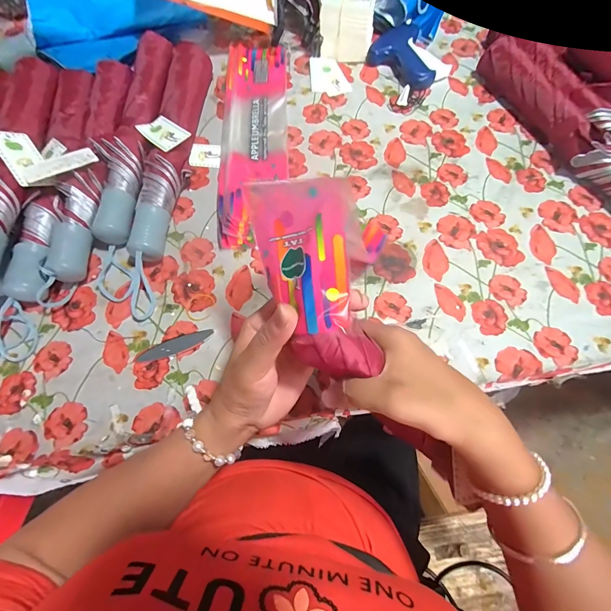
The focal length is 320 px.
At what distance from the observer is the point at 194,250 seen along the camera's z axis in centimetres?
38.9

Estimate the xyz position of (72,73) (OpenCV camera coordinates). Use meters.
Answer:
(-0.331, -0.329, 0.458)

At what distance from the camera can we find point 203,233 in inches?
15.69

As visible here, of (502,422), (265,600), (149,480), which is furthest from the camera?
(149,480)

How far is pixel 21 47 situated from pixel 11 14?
0.128m

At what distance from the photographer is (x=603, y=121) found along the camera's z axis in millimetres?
412

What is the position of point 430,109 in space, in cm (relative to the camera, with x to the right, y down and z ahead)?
(18.4, -29.0, 47.6)

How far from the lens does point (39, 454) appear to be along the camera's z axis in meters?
0.302

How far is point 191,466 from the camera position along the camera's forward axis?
252 millimetres

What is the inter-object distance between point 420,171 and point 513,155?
0.428ft

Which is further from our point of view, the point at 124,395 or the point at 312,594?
the point at 124,395

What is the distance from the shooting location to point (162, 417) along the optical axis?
0.314 m

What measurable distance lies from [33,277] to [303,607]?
0.381 m

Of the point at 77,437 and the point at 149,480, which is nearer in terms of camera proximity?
the point at 149,480

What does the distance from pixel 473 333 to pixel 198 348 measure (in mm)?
293

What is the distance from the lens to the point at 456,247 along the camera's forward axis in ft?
1.265

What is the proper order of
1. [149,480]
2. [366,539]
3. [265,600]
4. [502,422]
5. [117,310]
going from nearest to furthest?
[265,600] → [502,422] → [149,480] → [366,539] → [117,310]

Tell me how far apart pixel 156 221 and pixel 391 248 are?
0.277 m

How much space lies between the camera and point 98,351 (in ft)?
1.113

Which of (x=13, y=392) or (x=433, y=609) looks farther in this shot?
(x=13, y=392)

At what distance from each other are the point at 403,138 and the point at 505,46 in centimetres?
20.0

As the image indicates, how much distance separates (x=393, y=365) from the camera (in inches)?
8.64

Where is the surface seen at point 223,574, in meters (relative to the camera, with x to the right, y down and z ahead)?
(-0.045, 0.150, 0.179)
